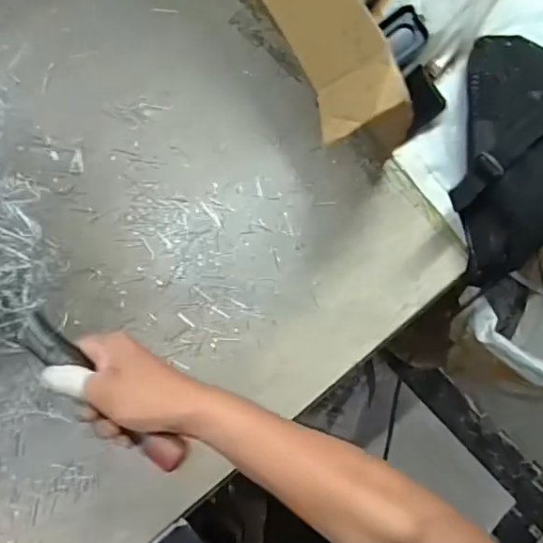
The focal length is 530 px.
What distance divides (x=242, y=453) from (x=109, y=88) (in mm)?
467

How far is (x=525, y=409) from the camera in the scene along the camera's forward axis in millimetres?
1339

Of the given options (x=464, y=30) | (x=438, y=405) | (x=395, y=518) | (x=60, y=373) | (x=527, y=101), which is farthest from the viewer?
(x=438, y=405)

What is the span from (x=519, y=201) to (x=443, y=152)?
0.410 ft

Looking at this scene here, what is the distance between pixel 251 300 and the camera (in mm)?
626

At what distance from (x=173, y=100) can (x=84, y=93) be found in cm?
10.5

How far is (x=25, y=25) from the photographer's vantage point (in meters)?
0.652

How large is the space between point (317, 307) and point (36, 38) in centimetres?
46.8

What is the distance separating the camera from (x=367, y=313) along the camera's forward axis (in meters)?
0.620

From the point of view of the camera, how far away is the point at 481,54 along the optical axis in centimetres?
58.4

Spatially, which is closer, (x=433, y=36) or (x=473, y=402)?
(x=433, y=36)

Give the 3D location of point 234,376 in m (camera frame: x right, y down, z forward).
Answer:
(-0.041, 0.119, 0.620)

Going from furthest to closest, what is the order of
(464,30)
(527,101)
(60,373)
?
1. (464,30)
2. (527,101)
3. (60,373)

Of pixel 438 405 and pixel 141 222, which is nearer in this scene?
pixel 141 222

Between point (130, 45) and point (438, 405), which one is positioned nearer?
point (130, 45)

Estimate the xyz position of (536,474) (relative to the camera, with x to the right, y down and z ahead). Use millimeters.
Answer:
(706, 540, 1388)

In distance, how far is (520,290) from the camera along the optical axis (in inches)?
45.94

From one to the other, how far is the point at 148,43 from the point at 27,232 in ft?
1.081

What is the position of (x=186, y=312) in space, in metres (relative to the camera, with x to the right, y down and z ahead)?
(-0.097, 0.047, 0.629)

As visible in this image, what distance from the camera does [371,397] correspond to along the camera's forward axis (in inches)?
53.14

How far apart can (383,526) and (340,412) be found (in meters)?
1.003

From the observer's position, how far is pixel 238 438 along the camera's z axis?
0.401 m

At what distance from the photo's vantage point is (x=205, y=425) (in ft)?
1.313
